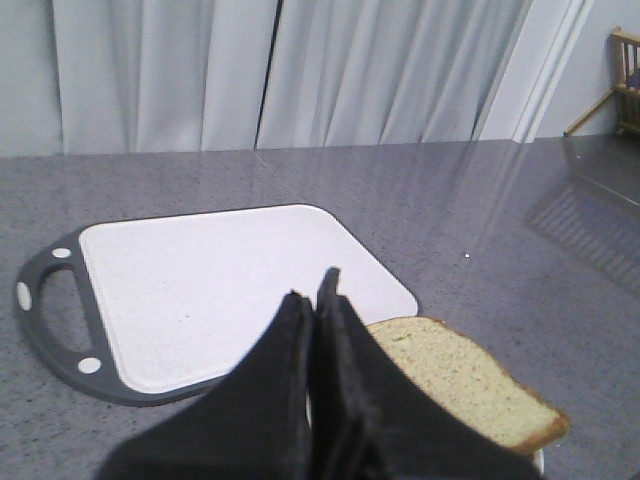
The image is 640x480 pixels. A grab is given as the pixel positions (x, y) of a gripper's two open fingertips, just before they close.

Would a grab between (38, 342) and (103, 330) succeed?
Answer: No

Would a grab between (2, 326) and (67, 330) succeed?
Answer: No

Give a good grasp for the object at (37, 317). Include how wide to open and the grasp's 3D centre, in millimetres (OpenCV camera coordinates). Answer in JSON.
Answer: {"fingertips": [[1, 308], [55, 300]], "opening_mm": 38, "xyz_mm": [-240, 71, 406]}

